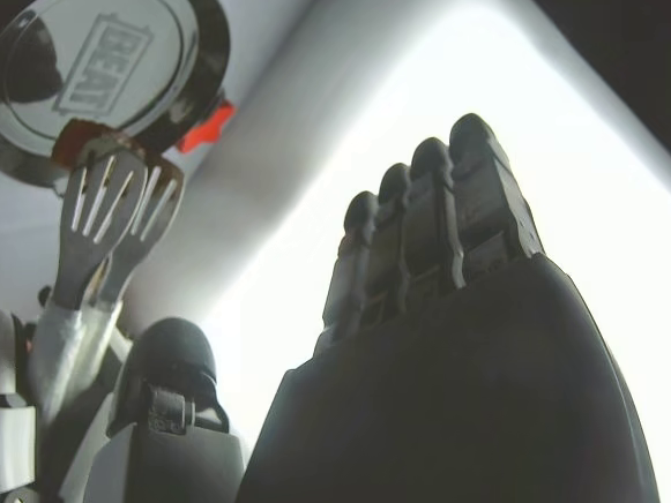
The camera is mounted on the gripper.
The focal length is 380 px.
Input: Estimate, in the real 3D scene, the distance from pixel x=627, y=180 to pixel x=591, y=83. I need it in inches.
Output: 4 in.
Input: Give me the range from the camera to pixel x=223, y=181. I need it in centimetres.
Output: 42 cm.
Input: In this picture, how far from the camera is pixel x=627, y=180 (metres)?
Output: 0.33 m.
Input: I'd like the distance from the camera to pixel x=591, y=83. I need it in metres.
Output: 0.32 m.
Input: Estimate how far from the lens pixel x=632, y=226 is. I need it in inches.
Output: 13 in.
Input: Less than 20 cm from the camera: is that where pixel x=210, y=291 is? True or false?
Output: False.
